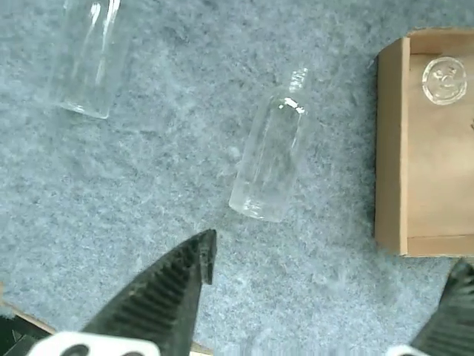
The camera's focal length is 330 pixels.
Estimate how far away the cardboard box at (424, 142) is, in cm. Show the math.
Real size: about 15.4 cm
Opposite edges: (424, 30), (424, 256)
Size in pixels = 256 - 30 = 226 px
Depth = focal length * real size / size in pixels = 330 * 15.4 / 226 = 22.5 cm
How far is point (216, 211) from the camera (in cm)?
26.5
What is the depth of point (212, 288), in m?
0.271
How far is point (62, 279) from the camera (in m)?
0.264
